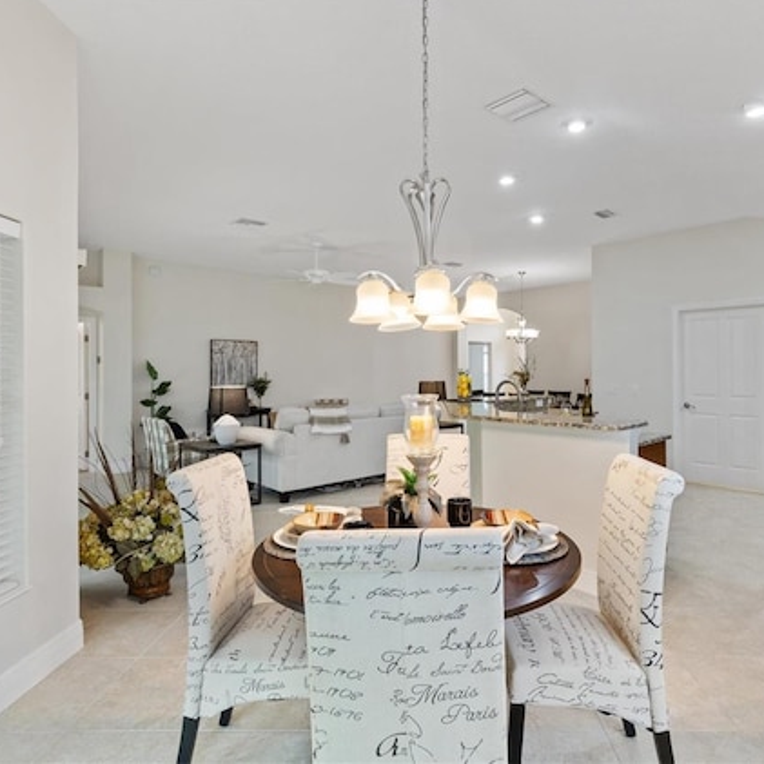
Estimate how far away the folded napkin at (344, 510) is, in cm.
211.5
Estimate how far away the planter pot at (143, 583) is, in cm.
298.6
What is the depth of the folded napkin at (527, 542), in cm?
173.8
